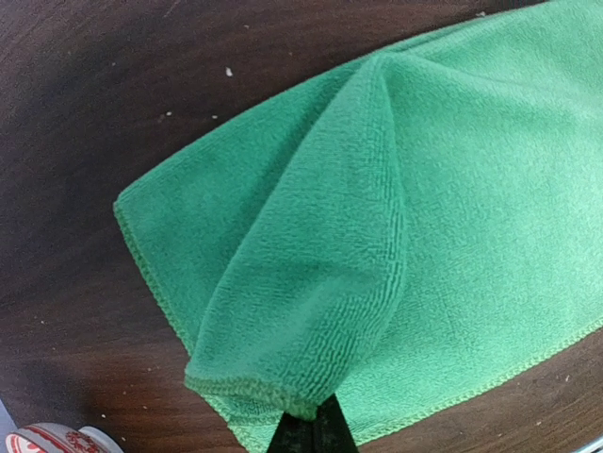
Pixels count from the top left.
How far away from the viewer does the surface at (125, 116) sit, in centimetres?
Roughly 13 centimetres
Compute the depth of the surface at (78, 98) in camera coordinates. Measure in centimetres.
Roughly 14 centimetres
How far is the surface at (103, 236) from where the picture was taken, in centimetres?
Roughly 15 centimetres
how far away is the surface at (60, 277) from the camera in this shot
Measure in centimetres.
Roughly 15 centimetres
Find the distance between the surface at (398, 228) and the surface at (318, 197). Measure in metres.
Roughly 0.03 metres
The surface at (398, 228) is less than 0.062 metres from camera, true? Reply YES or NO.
NO
